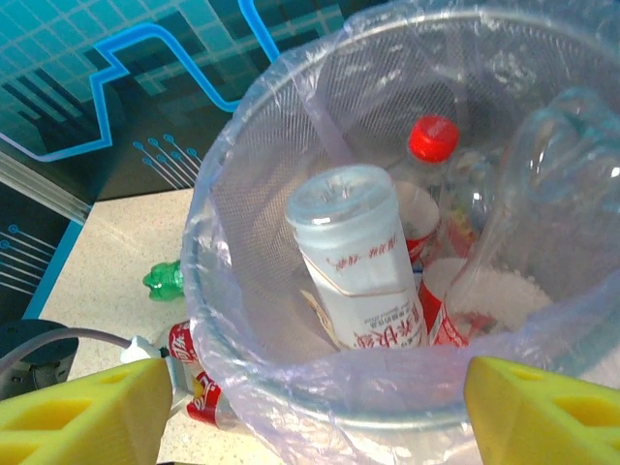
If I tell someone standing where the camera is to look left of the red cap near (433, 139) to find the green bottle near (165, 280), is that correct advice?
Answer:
yes
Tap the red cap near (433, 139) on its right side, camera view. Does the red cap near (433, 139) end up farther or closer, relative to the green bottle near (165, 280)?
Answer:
closer
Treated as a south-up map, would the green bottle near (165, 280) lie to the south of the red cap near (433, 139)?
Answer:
no
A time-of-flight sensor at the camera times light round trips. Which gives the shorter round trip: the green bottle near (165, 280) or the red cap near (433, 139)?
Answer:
the red cap
